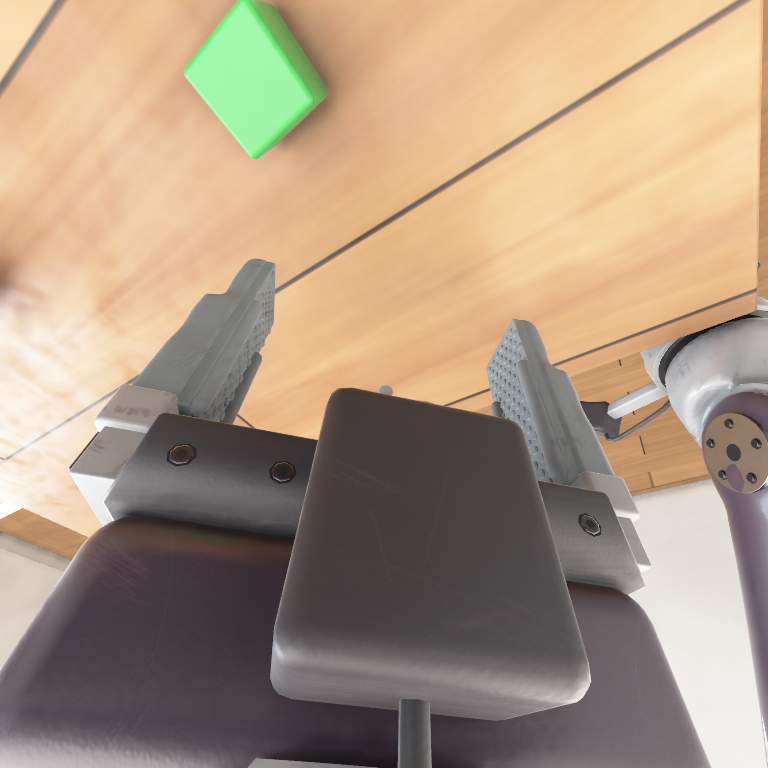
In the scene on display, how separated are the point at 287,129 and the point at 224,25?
0.094ft

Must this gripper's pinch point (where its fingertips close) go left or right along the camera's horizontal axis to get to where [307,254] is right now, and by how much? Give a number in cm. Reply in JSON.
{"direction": "left", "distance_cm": 4.0}

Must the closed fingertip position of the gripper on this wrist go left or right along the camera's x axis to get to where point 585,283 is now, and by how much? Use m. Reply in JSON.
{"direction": "right", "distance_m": 0.097}

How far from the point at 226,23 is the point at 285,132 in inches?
1.18

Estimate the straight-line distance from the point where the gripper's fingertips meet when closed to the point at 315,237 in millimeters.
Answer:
60

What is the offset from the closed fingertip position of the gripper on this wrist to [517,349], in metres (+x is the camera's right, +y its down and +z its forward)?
(0.047, 0.014, -0.016)

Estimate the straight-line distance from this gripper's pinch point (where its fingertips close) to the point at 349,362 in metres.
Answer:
0.077

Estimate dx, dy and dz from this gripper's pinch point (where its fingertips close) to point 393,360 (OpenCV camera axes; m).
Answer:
(0.003, 0.013, 0.069)

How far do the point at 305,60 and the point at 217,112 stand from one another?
0.119ft

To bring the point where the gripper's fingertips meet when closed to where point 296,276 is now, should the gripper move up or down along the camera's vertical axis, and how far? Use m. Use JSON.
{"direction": "up", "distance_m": 0.028}

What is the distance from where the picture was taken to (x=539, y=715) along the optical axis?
0.050 m

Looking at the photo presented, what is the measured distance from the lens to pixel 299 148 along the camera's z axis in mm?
154

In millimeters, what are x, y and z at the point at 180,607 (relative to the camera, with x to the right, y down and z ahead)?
(-27, 30, 50)

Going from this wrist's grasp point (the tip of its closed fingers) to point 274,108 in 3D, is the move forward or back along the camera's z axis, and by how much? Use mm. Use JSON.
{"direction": "back", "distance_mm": 35}

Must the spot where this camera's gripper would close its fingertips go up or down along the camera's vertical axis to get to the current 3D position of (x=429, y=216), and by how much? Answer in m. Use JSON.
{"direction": "up", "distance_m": 0.049}

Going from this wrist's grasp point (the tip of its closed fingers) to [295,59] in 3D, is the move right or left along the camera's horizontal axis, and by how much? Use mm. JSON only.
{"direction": "left", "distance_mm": 31}

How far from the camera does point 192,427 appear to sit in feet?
0.232

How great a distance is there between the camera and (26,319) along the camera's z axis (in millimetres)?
219

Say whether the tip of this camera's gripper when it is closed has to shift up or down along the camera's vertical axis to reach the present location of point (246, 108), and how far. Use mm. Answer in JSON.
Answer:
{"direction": "up", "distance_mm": 62}

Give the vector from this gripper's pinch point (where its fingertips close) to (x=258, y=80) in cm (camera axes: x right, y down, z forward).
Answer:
(-4.2, -6.7, -4.0)
